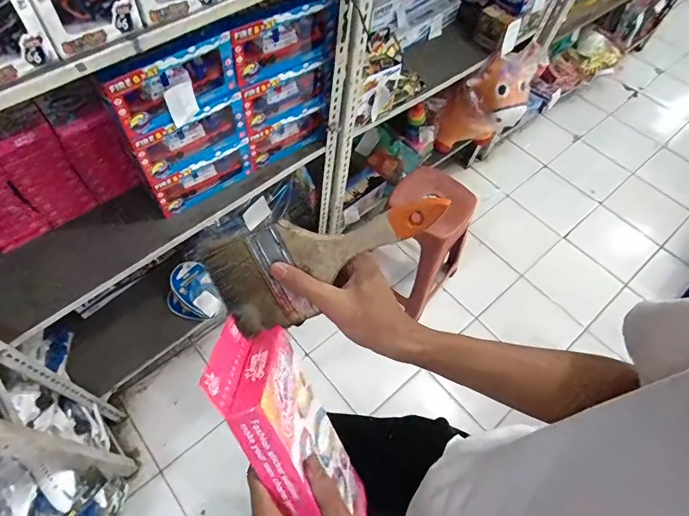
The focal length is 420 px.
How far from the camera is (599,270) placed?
188.0 centimetres

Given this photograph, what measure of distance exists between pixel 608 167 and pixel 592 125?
37.6 cm

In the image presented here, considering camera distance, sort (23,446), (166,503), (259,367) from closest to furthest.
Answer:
(259,367)
(23,446)
(166,503)

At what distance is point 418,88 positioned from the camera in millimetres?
1291

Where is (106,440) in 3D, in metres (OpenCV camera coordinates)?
(-0.679, 0.519, 1.148)

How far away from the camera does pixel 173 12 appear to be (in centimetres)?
59.9

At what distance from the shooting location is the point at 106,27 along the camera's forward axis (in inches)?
21.58

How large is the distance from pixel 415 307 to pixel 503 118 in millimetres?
754

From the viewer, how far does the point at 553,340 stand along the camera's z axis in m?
1.689

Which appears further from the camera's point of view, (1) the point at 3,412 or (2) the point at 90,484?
(2) the point at 90,484

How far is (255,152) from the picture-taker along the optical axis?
99.9cm

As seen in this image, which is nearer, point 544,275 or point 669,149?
point 544,275

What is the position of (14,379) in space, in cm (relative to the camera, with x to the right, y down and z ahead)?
(-78.7, 29.0, 94.4)

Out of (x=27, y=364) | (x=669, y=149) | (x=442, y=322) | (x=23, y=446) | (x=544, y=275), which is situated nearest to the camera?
(x=23, y=446)

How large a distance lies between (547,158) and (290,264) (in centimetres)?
228.3

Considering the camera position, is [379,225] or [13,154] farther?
[13,154]

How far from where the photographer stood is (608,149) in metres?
2.295

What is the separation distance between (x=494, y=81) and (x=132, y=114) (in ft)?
3.738

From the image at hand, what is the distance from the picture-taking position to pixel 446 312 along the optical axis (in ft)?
5.561

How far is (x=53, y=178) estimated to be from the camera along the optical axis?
87.0 cm

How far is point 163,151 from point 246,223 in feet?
1.757

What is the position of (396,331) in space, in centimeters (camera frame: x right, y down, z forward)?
(4.5, 6.5, 37.8)

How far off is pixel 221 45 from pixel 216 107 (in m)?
0.120
